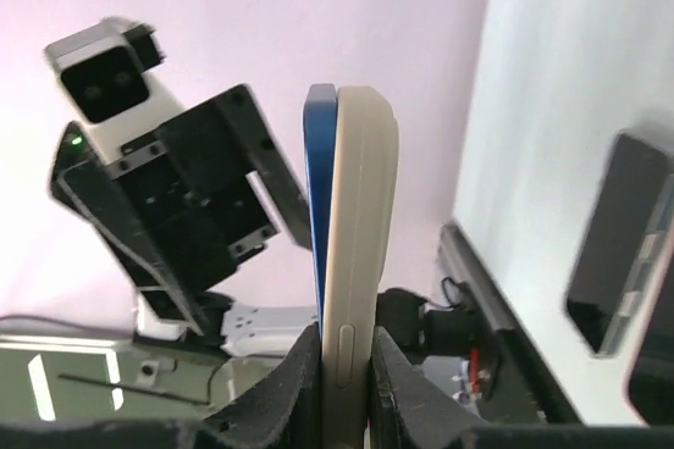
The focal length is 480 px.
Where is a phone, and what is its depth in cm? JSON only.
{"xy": [647, 170], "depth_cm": 29.4}
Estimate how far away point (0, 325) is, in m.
0.99
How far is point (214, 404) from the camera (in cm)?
105.7
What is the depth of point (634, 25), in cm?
33.6
